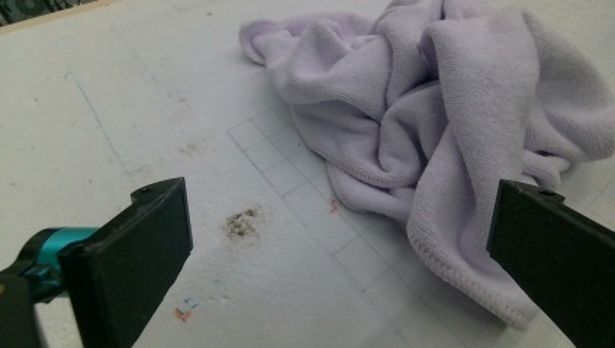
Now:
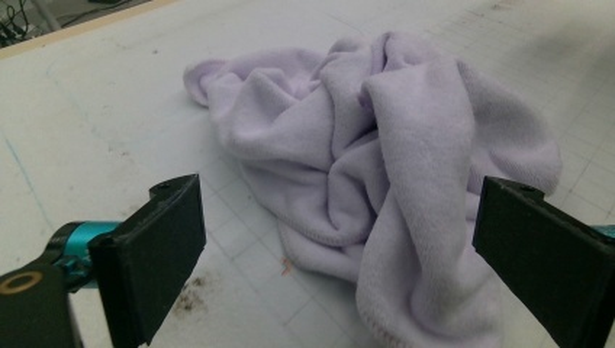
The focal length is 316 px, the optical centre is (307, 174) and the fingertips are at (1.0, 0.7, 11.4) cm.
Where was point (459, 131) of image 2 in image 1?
[524, 71]
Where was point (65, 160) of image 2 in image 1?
[129, 102]
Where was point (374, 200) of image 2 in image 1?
[426, 145]
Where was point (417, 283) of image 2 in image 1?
[467, 221]
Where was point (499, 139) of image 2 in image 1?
[557, 99]
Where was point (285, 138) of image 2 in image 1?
[343, 80]
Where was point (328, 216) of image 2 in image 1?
[378, 161]
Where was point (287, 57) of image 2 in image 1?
[339, 20]
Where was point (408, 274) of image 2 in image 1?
[459, 211]
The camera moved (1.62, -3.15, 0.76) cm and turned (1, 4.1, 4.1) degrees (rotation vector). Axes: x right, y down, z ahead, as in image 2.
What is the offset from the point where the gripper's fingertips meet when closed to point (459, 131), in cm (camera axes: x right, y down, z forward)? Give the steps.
Match in image 1: (524, 71)
Lens distortion: small
With the camera's turn undone = (524, 71) rotated by (-1, -4.1, -4.1) degrees = (484, 68)
Parallax in y = 68 - 131 = -63 px
Pixels from centre = 68 - 174 = -106 px
Depth = (focal length * move down - pixels from centre * move ahead) / parallax = (316 * (-3.15) - (-106) * 0.76) / (-63) = (-995.4 - (-80.56)) / (-63) = -914.84 / (-63) = 14.5 cm
Right of the camera = (x - centre x) * depth / focal length = (459 - 307) * 14.5 / 316 = 7.0 cm
Down from the camera = (y - centre y) * depth / focal length = (131 - 174) * 14.5 / 316 = -2.0 cm
From the fingertips = (right, down, depth) - fingertips = (7.0, -2.0, 14.5) - (1.0, 0.7, 11.4) = (6.0, -2.7, 3.1) cm
Would closing now pinch that exact spot? no
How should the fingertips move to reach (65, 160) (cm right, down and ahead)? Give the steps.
Match in image 1: (129, 102)
Lens distortion: small
With the camera's turn undone = (129, 102) rotated by (-1, -4.1, -4.1) degrees = (94, 119)
Parallax in y = 119 - 160 = -41 px
Pixels from centre = 119 - 174 = -55 px
Depth = (focal length * move down - pixels from centre * move ahead) / parallax = (316 * (-3.15) - (-55) * 0.76) / (-41) = (-995.4 - (-41.8)) / (-41) = -953.6 / (-41) = 23.3 cm
Right of the camera: about -18.1 cm
Down from the camera: about -1.0 cm
From the fingertips = (right, down, depth) - fingertips = (-18.1, -1.0, 23.3) - (1.0, 0.7, 11.4) = (-19.1, -1.7, 11.9) cm
Would closing now pinch that exact spot? no
